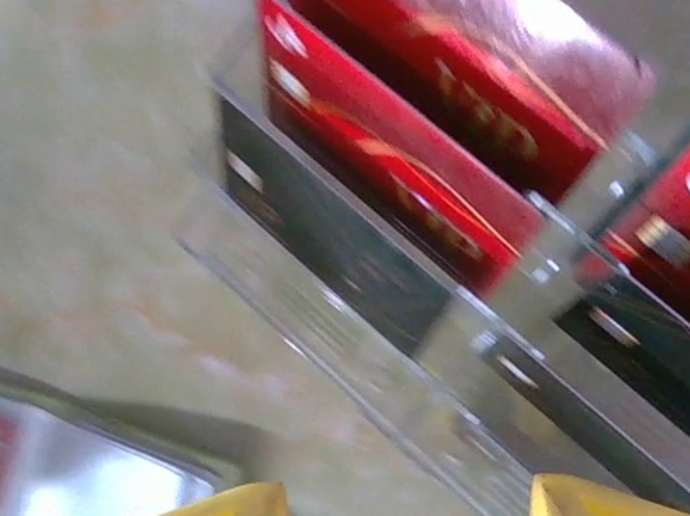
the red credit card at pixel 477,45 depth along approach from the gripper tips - 78 mm
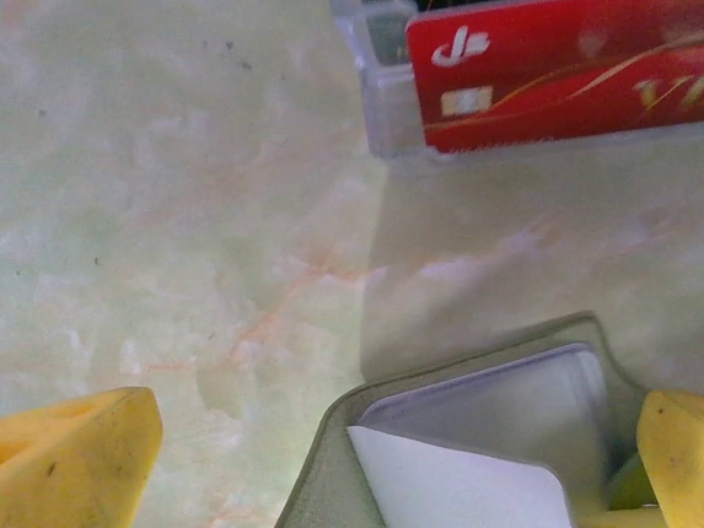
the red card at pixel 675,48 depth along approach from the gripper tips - 32 mm
